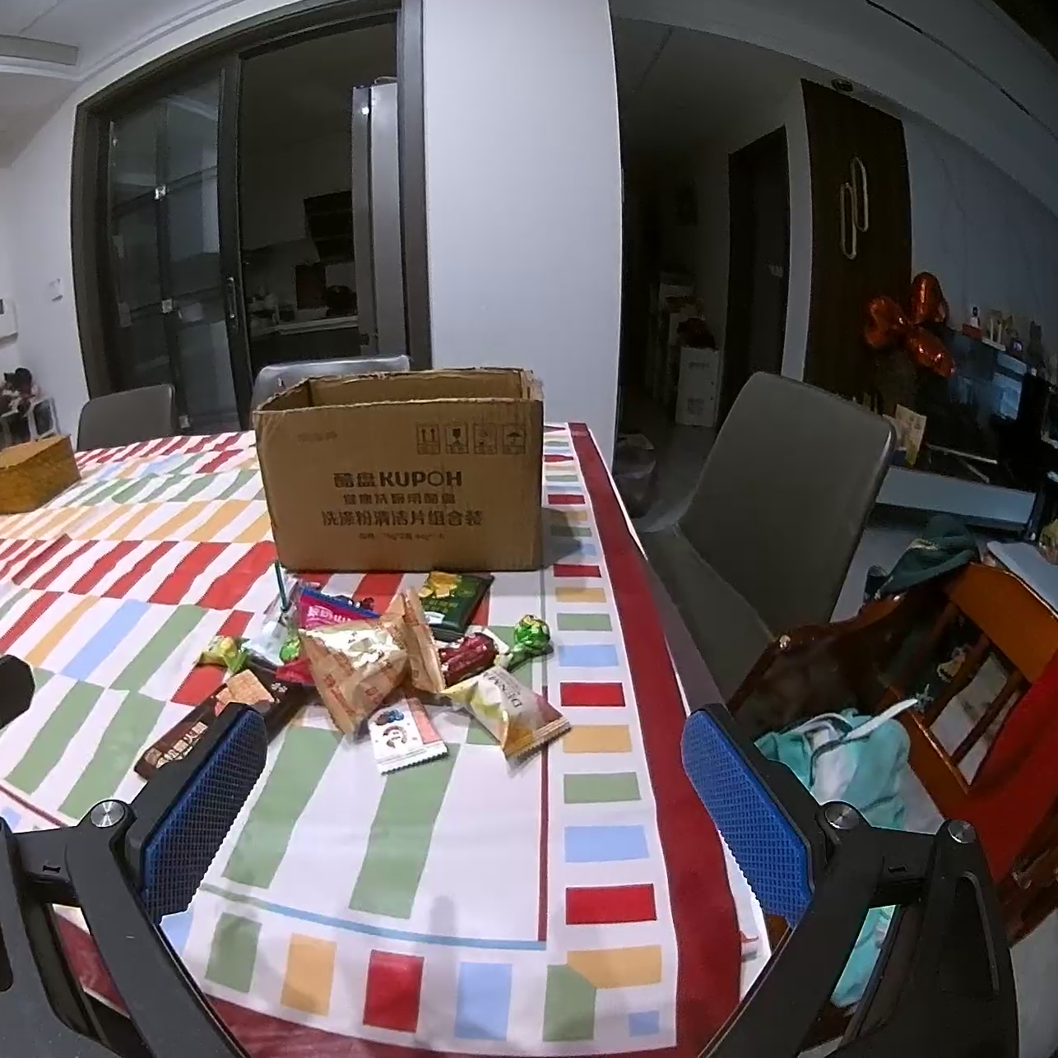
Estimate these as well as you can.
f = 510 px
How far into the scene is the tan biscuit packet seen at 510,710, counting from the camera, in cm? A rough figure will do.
Measured from the camera, the tan biscuit packet seen at 510,710 is 27 cm away.
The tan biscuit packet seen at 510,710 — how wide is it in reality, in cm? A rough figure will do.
A gripper closing on the tan biscuit packet seen at 510,710 needs an opening of about 3 cm.
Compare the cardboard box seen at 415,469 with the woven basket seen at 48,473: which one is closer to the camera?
Looking at the cardboard box seen at 415,469 and the woven basket seen at 48,473, what sits nearer the lens is the cardboard box.
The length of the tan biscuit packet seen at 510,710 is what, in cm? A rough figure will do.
The length of the tan biscuit packet seen at 510,710 is about 6 cm.
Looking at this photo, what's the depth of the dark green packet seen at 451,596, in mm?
The depth of the dark green packet seen at 451,596 is 390 mm.
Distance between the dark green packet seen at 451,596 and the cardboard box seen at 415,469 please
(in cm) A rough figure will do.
The real-world distance between the dark green packet seen at 451,596 and the cardboard box seen at 415,469 is approximately 10 cm.
